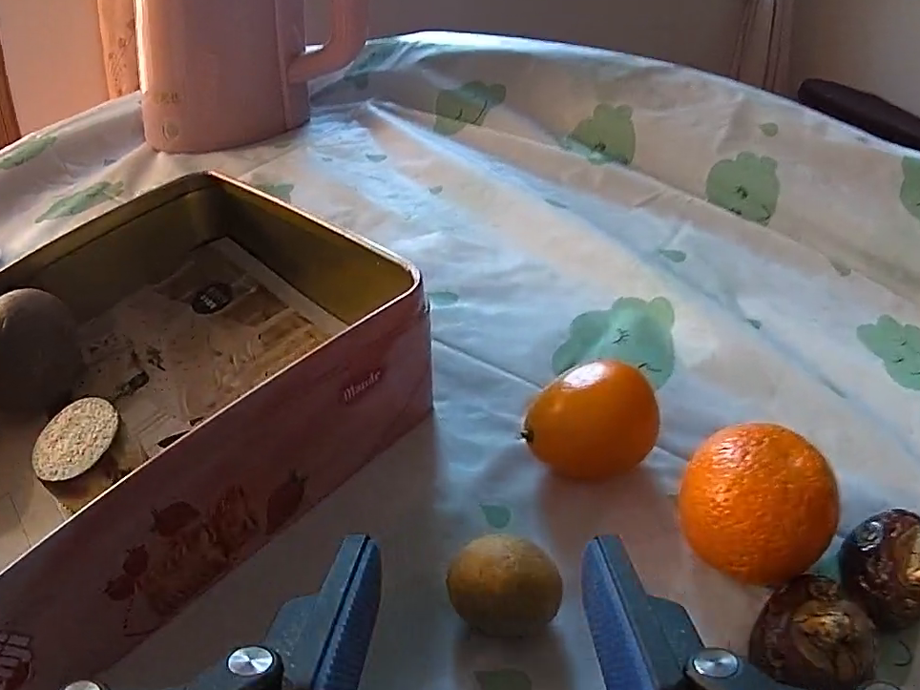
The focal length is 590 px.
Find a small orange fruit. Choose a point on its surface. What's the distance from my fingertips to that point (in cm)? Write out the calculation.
Where the fingertips would meet: at (481, 558), depth ≈ 12.9 cm
Small orange fruit: at (593, 420), depth ≈ 15.9 cm
Forward = object depth − fingertip depth = 15.9 − 12.9 = 3.0 cm
Right of the fingertips ≈ 3.1 cm
Down from the fingertips ≈ -3.0 cm
Total distance = √(forward² + right² + down²) = √(3.0² + 3.1² + (-3.0)²) = 5.3 cm
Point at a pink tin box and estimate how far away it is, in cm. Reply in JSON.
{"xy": [242, 523], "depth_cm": 14.1}
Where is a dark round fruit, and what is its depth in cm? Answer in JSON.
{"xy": [18, 351], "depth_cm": 15.6}
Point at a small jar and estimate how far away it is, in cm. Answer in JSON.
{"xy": [77, 451], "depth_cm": 13.3}
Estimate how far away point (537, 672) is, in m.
0.130
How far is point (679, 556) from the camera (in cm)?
15.4
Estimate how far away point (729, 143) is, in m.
0.304
